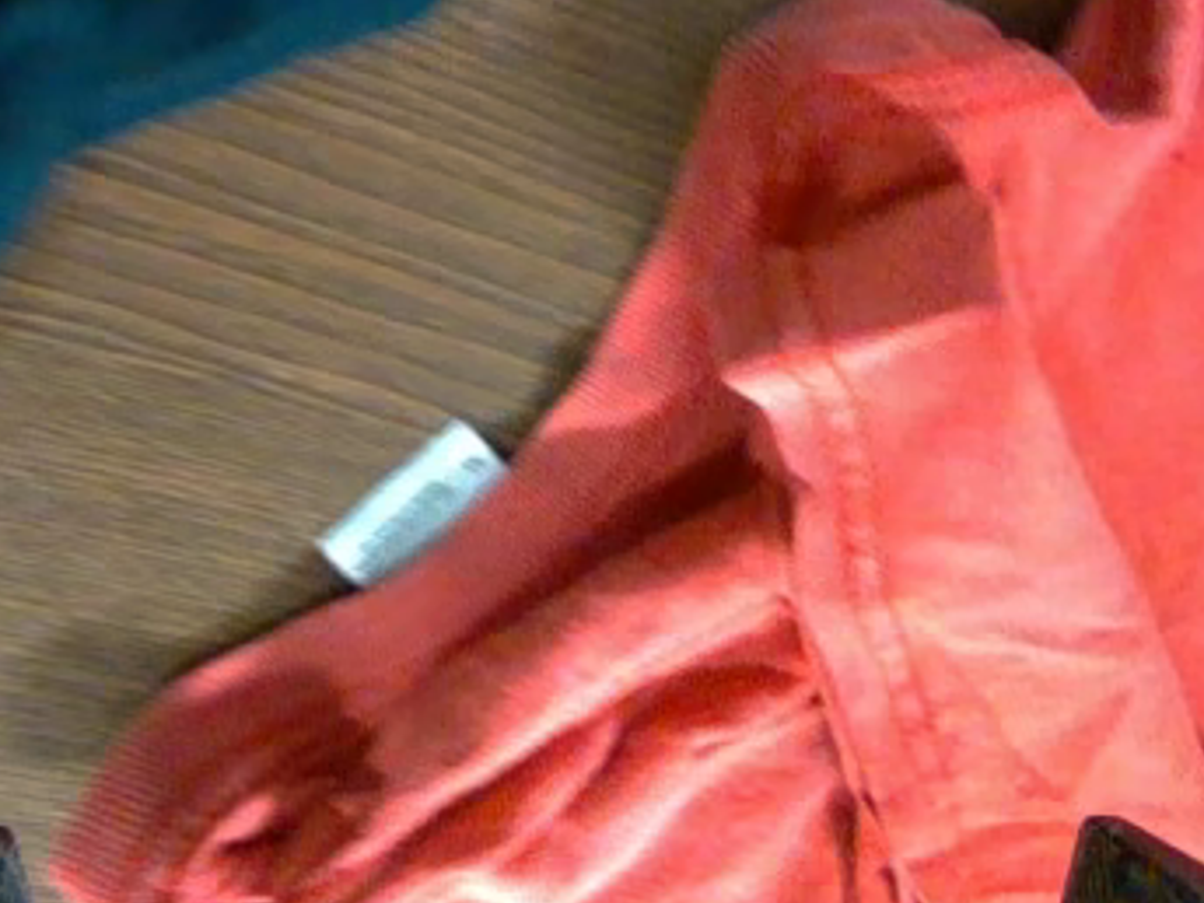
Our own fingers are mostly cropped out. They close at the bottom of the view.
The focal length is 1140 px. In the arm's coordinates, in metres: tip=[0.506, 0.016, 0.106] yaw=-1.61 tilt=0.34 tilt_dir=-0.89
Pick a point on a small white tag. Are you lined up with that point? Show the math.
Small white tag: pixel (425, 495)
Going straight down, the gripper lands at: (393, 534)
Offset right in the image ≈ 0.006 m
Offset up in the image ≈ 0.007 m
Image right, in the arm's axes = (cos(yaw), sin(yaw)) = (cos(-1.61), sin(-1.61)) = (-0.039, -0.999)
Image up, in the arm's axes = (-sin(yaw), cos(yaw)) = (0.999, -0.039)
Move = offset right * image right + offset up * image up = 0.006 * (-0.039, -0.999) + 0.007 * (0.999, -0.039) = (0.007, -0.006) m
Target = tip + move = (0.506, 0.016) + (0.007, -0.006) = (0.513, 0.010) m
Length of the move = sqrt(0.007^2 + (-0.006)^2) = 0.009 m
Lined up (within 0.02 m)? 0.009 < 0.02, so yes
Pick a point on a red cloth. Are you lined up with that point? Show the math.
Red cloth: pixel (939, 502)
Going straight down, the gripper lands at: (393, 534)
Offset right in the image ≈ 0.080 m
Offset up in the image ≈ 0.012 m
Image right, in the arm's axes = (cos(yaw), sin(yaw)) = (cos(-1.61), sin(-1.61)) = (-0.039, -0.999)
Image up, in the arm's axes = (-sin(yaw), cos(yaw)) = (0.999, -0.039)
Move = offset right * image right + offset up * image up = 0.080 * (-0.039, -0.999) + 0.012 * (0.999, -0.039) = (0.009, -0.080) m
Target = tip + move = (0.506, 0.016) + (0.009, -0.080) = (0.515, -0.064) m
Length of the move = sqrt(0.009^2 + (-0.080)^2) = 0.081 m
Lined up (within 0.02 m)? 0.081 >= 0.02, so no
